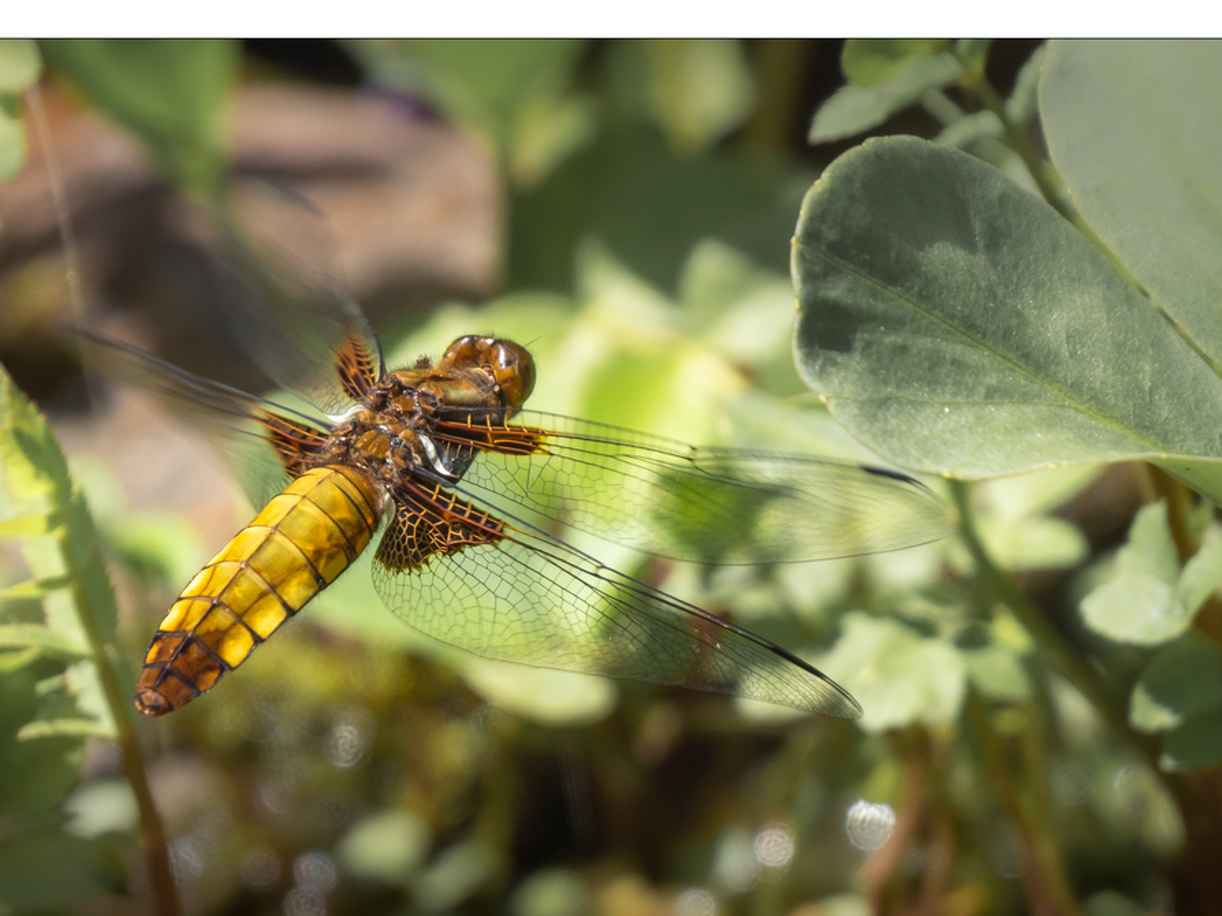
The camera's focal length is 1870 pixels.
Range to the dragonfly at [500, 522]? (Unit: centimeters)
14.5
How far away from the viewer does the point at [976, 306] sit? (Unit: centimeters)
12.4
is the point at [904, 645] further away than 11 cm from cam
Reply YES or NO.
YES
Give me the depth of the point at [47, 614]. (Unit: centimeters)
13.8
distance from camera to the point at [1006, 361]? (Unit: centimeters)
12.4
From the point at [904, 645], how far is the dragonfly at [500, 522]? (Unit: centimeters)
3.7
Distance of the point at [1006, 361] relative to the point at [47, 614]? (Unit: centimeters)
7.1
